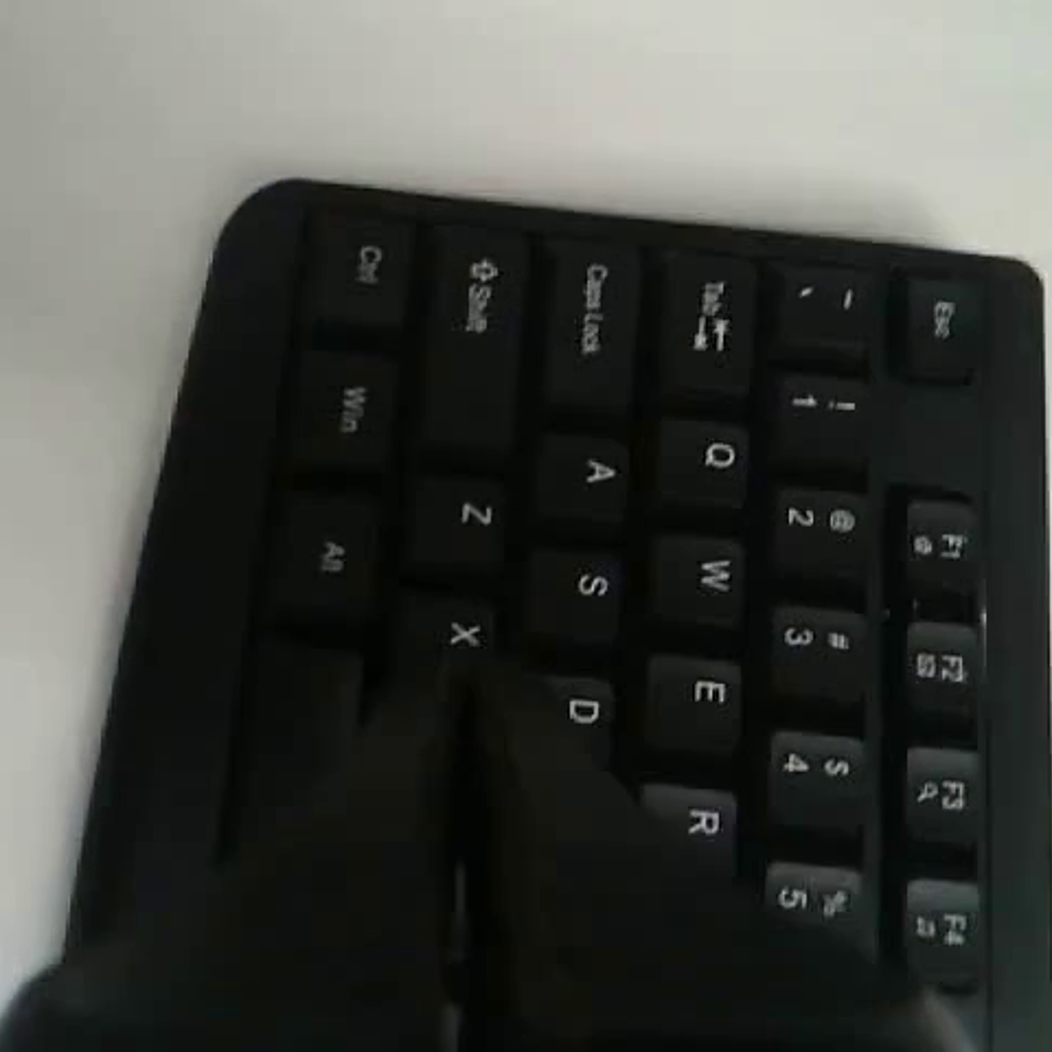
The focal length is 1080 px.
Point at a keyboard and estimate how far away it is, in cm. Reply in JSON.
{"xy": [717, 472], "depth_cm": 16.9}
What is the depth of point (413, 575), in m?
0.165
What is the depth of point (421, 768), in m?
0.088
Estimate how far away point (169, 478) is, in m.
0.170
